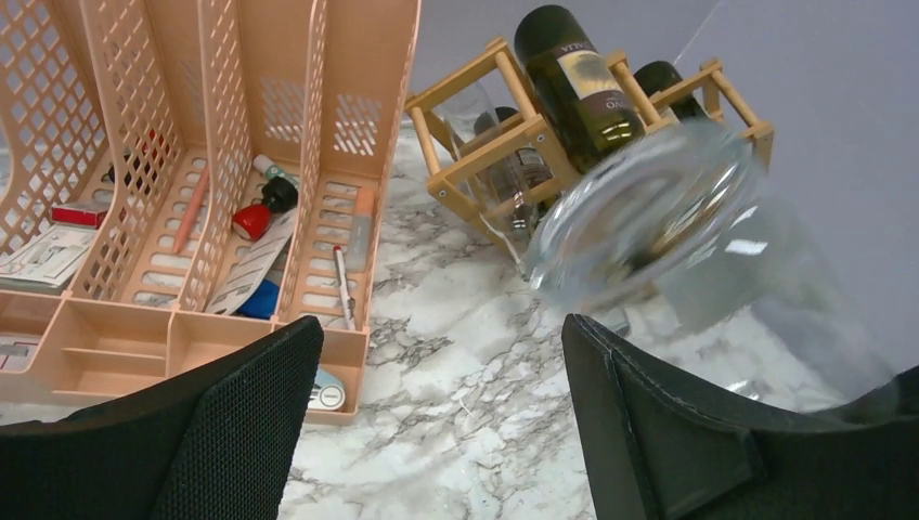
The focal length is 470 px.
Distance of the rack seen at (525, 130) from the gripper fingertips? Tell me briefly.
31 cm from the fingertips.

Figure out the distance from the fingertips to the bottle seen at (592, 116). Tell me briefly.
Close to 35 cm.

